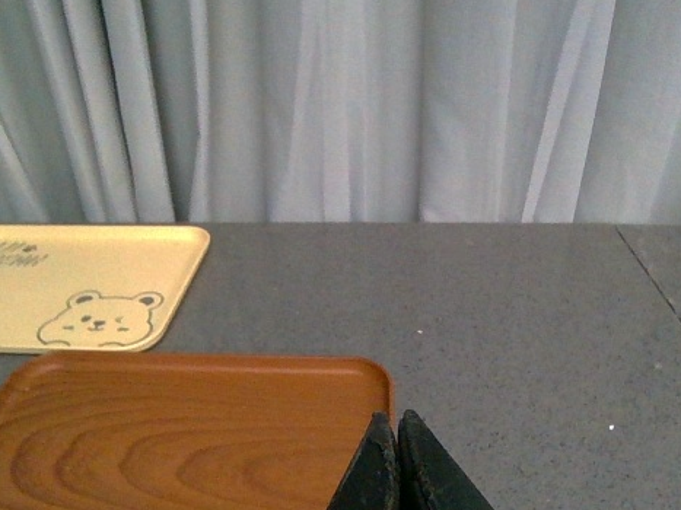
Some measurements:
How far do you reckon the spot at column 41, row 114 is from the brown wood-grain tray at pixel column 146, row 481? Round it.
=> About 19 in, straight-line.
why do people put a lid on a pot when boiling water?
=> a lid keeps the heat in so the water boils faster.
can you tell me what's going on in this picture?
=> two trays, one pale yellow with a bear drawing and one brown with a wood-grain look, sit on a speckled grey surface in front of light curtains, with dark gripper tips at the bottom.
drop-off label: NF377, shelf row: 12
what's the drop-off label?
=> the drop-off label is NF377.
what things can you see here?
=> yellow bear tray, brown tray, grey surface, curtains, gripper tips
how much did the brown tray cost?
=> can't tell from a photo
